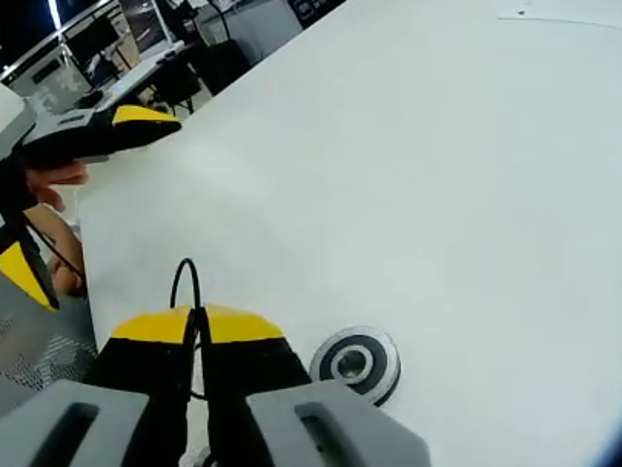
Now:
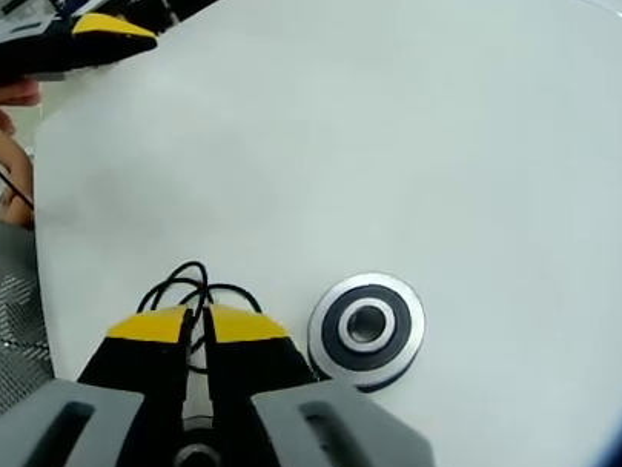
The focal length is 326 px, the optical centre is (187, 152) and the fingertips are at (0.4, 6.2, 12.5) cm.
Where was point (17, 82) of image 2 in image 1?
[67, 165]
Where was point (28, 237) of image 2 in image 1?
[77, 303]
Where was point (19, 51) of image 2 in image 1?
[67, 139]
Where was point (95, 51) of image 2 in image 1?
[133, 136]
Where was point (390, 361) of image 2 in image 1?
[371, 389]
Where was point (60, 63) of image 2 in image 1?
[104, 148]
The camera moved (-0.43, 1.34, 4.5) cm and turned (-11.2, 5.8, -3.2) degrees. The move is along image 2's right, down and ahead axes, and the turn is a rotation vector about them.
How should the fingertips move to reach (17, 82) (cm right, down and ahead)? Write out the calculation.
Match in image 1: (67, 165)
Lens distortion: too large to triangulate
Estimated depth ≈ 20.3 cm
Right of the camera ≈ -12.0 cm
Down from the camera ≈ -5.0 cm
From the fingertips = (right, down, depth) - fingertips = (-12.0, -5.0, 20.3) - (0.4, 6.2, 12.5) = (-12.4, -11.2, 7.8) cm
If I closed now, would that point be between the fingertips? no
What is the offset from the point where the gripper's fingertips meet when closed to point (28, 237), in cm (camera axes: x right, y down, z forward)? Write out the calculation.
Match in image 1: (77, 303)
Lens distortion: too large to triangulate
Estimated depth ≈ 26.0 cm
Right of the camera ≈ -14.3 cm
Down from the camera ≈ 7.6 cm
From the fingertips = (right, down, depth) - fingertips = (-14.3, 7.6, 26.0) - (0.4, 6.2, 12.5) = (-14.7, 1.4, 13.5) cm
If I closed now, would that point be between the fingertips? no
